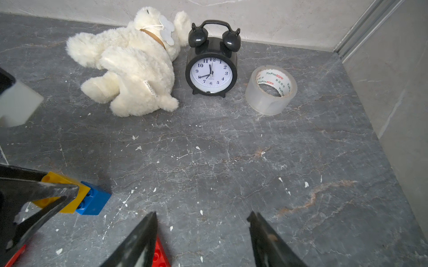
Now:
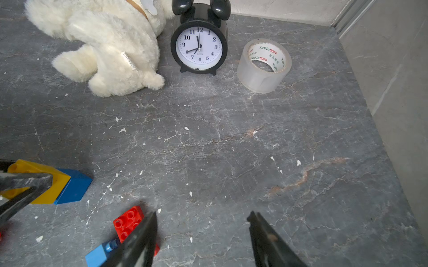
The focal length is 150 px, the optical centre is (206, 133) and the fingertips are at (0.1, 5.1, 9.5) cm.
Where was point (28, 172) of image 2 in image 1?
[61, 183]
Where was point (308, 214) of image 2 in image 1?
[317, 237]
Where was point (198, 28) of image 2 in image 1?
[210, 58]
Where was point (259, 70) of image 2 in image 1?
[267, 95]
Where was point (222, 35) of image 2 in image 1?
[232, 64]
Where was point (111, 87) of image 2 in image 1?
[130, 109]
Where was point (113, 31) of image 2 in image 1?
[138, 63]
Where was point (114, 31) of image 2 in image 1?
[139, 63]
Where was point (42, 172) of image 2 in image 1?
[71, 183]
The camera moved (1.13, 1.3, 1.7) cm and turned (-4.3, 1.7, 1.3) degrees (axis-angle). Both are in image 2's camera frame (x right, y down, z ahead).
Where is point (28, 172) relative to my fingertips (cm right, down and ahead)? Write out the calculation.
Match in image 1: (61, 183)
Lens distortion: small
Corrected for the turn = (61, 183) rotated by (4.3, -1.7, -1.3) degrees = (57, 175)
Disparity in x = 57 - 28 = 29 px
Pixels from centre = 57 - 206 = -149 px
Depth = (focal length * move right - pixels from centre * move ahead) / disparity = (150 * 1.13 - (-149) * 1.7) / 29 = (169.5 - (-253.3)) / 29 = 422.8 / 29 = 14.6 cm
Right of the camera: about -17.4 cm
Down from the camera: about 3.6 cm
From the fingertips = (right, down, depth) - fingertips = (-17.4, 3.6, 14.6) - (0.1, 5.1, 9.5) = (-17.5, -1.5, 5.1) cm
If I closed now, would that point be between the fingertips? no
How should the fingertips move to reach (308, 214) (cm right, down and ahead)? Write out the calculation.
Match in image 1: (317, 237)
Lens distortion: small
Corrected for the turn = (317, 237) rotated by (4.3, -1.7, -1.3) degrees = (307, 217)
Disparity in y = 217 - 214 = 3 px, too small to triangulate
Estimated depth: about 23.9 cm
Right of the camera: about 16.4 cm
Down from the camera: about 12.0 cm
From the fingertips = (right, down, depth) - fingertips = (16.4, 12.0, 23.9) - (0.1, 5.1, 9.5) = (16.3, 6.9, 14.4) cm
If I closed now, would that point be between the fingertips? no
